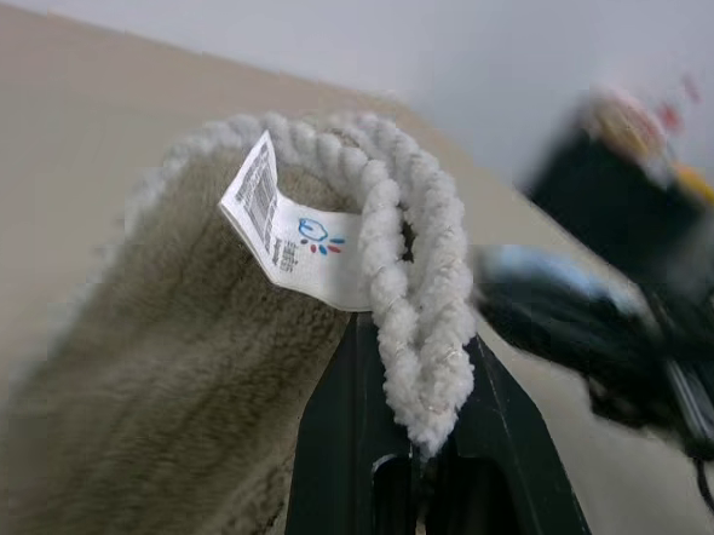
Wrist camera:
- How far is the small printed label from where the picture was taken? Answer in cm. Number only.
= 10.8
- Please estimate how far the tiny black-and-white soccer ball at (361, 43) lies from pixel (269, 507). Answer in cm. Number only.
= Not found.
